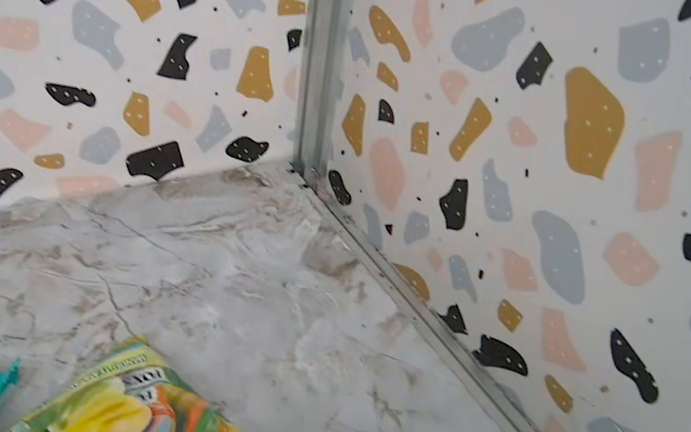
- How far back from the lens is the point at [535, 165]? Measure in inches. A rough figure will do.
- 16 inches
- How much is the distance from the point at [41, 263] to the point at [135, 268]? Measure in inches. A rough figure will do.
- 3 inches
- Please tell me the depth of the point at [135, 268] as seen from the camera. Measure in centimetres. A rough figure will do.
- 43 centimetres
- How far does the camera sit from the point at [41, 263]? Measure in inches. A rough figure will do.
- 16 inches
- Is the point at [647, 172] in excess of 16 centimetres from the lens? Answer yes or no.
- yes
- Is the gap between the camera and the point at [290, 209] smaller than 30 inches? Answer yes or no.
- yes
